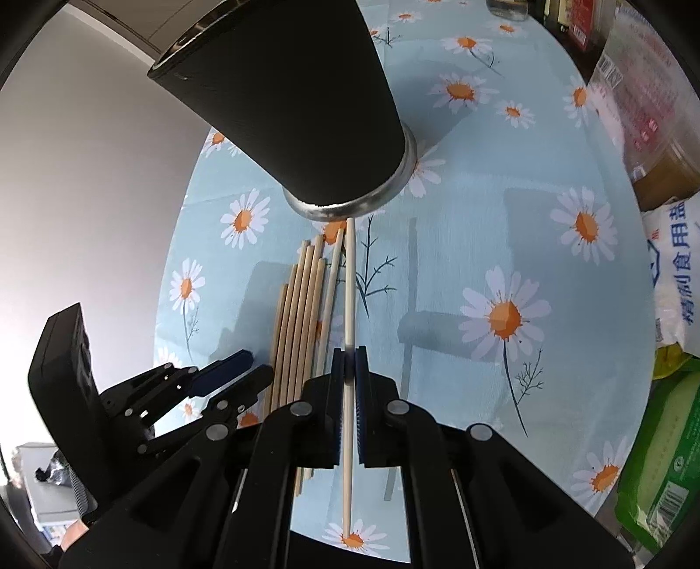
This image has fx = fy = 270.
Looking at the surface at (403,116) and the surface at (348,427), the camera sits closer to the surface at (348,427).
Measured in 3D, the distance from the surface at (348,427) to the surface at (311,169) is 14.9 centimetres.
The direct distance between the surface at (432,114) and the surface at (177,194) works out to 153.5 centimetres.
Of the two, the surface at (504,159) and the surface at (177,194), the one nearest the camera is the surface at (504,159).
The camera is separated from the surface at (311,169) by 14.9 centimetres.
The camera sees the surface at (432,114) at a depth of 18.8 centimetres.
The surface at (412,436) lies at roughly 6.7 centimetres from the camera.
